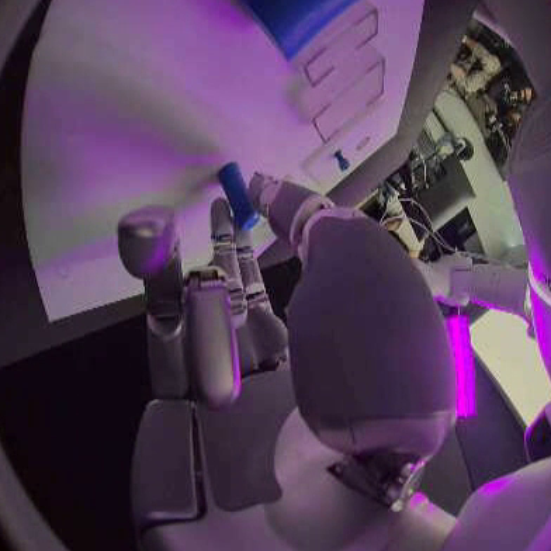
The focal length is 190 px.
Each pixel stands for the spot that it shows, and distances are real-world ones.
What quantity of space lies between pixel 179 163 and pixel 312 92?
0.10 m

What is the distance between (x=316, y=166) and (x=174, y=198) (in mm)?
166

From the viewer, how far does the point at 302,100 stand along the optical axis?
0.11 metres

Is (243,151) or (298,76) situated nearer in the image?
(298,76)

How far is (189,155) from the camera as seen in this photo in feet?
0.34

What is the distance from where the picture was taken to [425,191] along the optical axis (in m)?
1.17

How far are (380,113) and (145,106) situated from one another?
238 millimetres

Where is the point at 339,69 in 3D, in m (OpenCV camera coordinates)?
(0.039, -0.105, 0.087)

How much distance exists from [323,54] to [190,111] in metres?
0.08

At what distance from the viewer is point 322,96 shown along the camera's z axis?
4.12 inches

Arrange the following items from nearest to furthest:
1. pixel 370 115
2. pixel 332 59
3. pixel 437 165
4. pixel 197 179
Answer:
pixel 332 59 → pixel 197 179 → pixel 370 115 → pixel 437 165

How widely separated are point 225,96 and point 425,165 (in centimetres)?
166.4

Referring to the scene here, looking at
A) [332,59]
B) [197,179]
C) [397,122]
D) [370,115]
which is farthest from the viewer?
[397,122]

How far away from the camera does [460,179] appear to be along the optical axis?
93.9 centimetres

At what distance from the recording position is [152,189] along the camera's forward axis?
103 mm

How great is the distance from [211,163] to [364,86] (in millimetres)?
125

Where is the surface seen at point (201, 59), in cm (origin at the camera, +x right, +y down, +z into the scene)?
(-3.6, -7.6, 6.0)

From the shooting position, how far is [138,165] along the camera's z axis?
3.28 inches

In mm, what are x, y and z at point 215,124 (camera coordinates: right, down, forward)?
(-37, -71, 96)

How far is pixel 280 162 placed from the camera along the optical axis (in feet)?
0.55

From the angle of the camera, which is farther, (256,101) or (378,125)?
(378,125)

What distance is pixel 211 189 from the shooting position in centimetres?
14.2

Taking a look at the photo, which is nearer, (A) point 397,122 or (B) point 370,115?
(B) point 370,115
